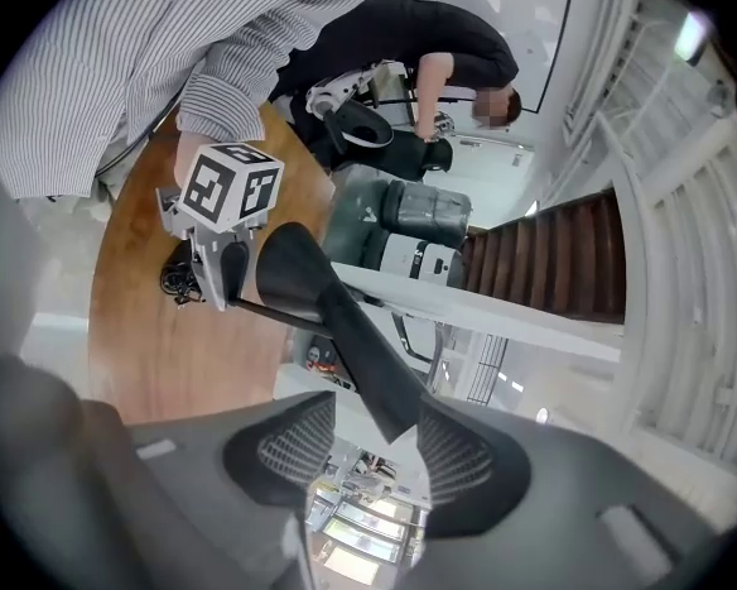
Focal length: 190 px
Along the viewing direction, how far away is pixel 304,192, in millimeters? 618
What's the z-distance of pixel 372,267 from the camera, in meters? 2.05
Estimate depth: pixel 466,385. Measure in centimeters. 547
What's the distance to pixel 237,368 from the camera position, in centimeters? 53
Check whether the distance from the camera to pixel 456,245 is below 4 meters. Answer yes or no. Yes
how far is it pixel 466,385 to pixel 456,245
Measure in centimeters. 523
